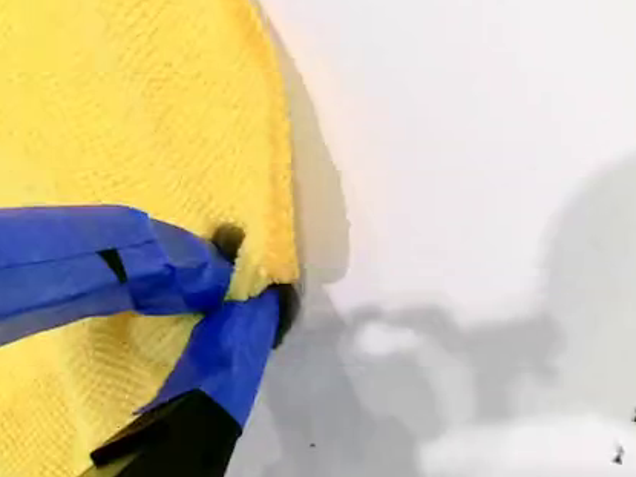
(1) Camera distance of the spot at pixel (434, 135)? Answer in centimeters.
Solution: Around 14.7 cm
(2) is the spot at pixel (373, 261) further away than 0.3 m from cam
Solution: No
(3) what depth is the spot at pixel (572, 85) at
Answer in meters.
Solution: Around 0.135 m
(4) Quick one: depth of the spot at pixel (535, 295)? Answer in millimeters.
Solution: Around 143 mm
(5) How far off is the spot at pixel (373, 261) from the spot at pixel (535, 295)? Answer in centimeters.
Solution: Around 3.6 cm
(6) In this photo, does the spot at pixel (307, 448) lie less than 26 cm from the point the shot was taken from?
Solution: Yes
